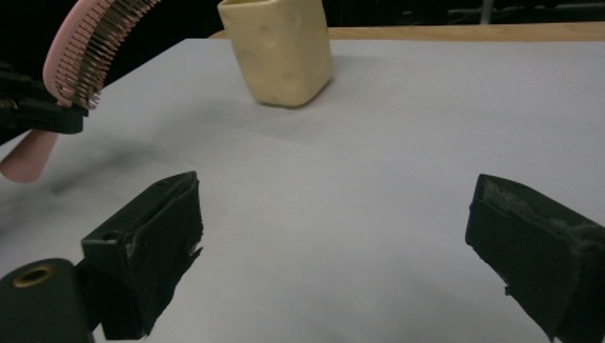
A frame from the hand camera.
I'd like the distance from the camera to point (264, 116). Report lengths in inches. 13.5 inches
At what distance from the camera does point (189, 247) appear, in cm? 8.4 centimetres
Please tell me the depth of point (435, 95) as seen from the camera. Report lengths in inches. 11.7 inches
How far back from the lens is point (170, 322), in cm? 19.2 centimetres
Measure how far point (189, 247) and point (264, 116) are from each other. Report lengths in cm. 27.3 centimetres
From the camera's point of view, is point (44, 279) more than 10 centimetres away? No
